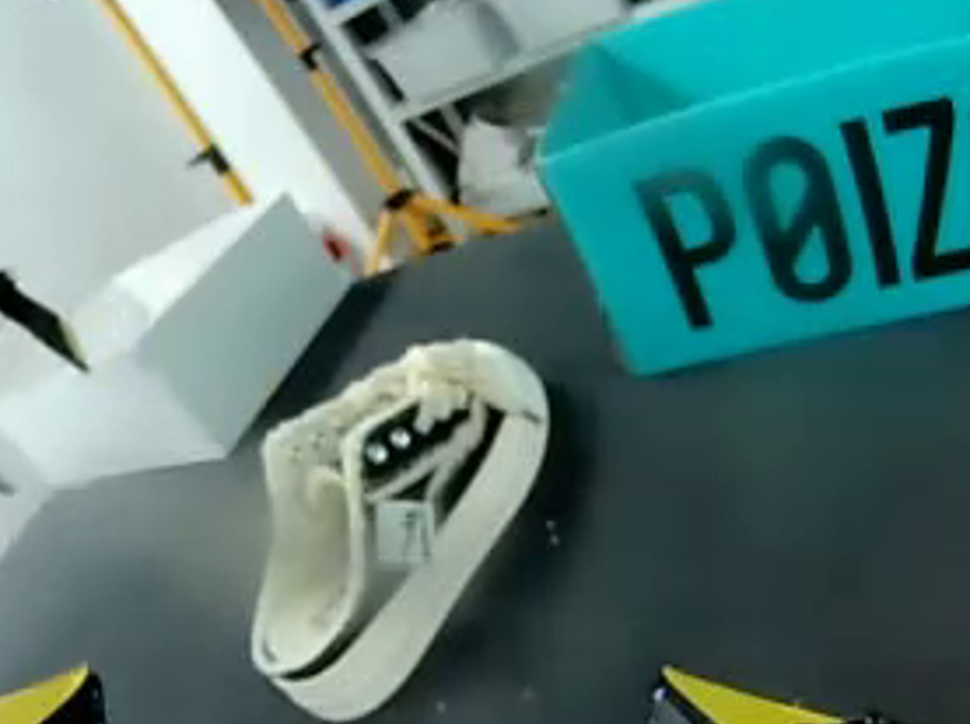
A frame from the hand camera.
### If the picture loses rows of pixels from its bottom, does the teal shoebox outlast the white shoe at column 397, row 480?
Yes.

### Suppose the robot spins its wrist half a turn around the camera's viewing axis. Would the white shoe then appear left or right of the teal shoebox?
Right.

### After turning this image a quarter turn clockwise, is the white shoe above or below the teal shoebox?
Above.

